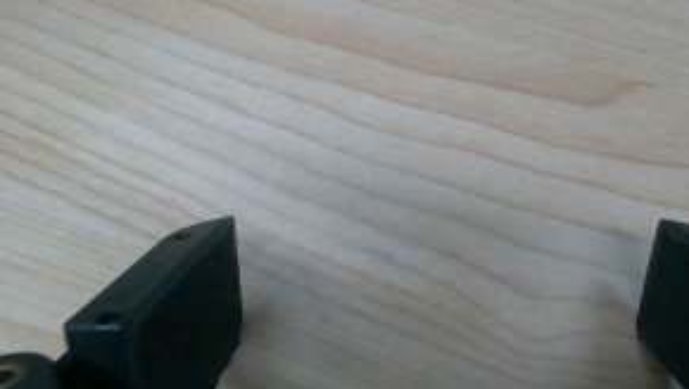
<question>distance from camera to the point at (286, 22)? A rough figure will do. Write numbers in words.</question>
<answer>One hundred forty-eight millimetres</answer>
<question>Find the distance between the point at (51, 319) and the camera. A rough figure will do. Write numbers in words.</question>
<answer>One hundred nine millimetres</answer>
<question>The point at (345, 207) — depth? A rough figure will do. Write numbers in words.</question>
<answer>One hundred sixteen millimetres</answer>
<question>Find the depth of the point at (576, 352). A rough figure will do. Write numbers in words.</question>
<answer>Ninety-six millimetres</answer>
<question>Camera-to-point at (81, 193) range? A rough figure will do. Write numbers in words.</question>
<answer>One hundred twenty-four millimetres</answer>
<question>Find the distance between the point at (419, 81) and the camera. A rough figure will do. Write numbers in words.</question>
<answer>One hundred thirty-four millimetres</answer>
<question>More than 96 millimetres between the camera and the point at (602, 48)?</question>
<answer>Yes</answer>
